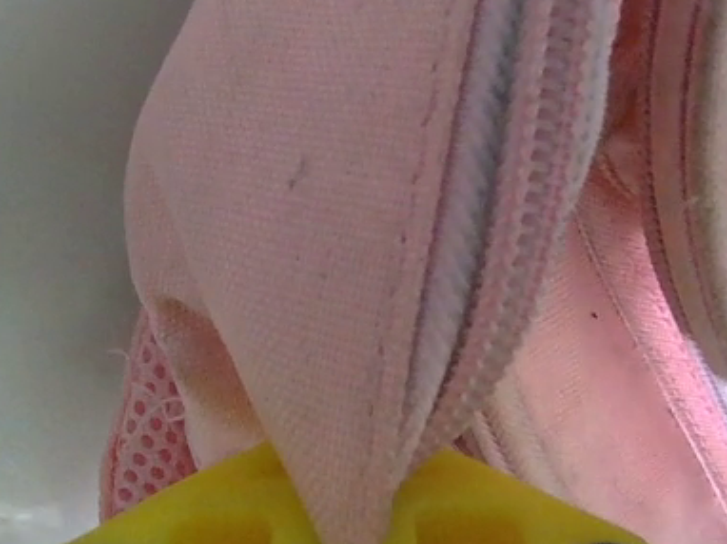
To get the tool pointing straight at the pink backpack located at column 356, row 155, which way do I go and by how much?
Right: 0 mm and up: 43 mm.
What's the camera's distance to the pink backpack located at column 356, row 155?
73 mm.
